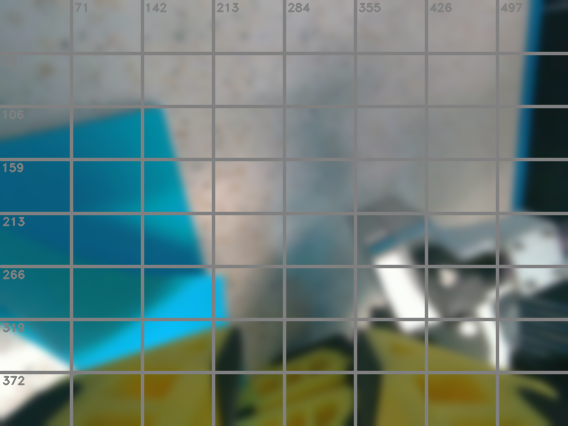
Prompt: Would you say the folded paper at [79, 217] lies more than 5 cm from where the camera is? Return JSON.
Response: {"answer": true}

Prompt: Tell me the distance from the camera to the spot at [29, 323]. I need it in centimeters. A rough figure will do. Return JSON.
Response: {"answer_cm": 10}

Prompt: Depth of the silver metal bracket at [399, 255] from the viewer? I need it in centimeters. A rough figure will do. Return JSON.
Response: {"answer_cm": 13}

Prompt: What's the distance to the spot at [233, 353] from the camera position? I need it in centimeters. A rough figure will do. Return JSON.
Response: {"answer_cm": 9}

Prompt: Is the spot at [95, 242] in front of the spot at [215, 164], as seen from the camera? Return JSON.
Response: {"answer": true}

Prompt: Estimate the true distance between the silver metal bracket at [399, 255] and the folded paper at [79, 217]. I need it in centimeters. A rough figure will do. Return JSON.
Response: {"answer_cm": 10}

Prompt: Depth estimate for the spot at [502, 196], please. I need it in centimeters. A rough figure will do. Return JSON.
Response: {"answer_cm": 45}

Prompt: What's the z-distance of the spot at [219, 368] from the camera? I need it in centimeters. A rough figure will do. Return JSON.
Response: {"answer_cm": 7}

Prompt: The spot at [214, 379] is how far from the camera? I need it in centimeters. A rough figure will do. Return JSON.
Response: {"answer_cm": 7}

